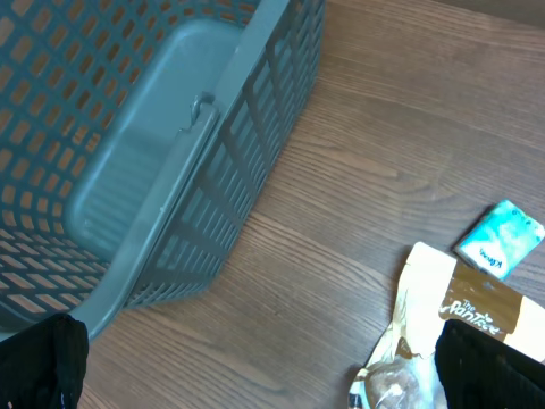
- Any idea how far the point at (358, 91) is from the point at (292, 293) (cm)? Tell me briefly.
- Close to 27.6 centimetres.
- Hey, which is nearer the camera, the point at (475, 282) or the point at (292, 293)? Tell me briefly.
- Closer: the point at (475, 282)
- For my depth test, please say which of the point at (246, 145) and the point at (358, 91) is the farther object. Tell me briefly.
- Looks like the point at (358, 91).
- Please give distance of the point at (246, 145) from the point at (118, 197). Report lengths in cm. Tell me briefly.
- 25.3 centimetres or so.
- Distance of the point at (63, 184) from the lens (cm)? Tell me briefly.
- Around 45.4 centimetres.
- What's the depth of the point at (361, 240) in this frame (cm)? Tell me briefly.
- Depth: 43.8 centimetres.
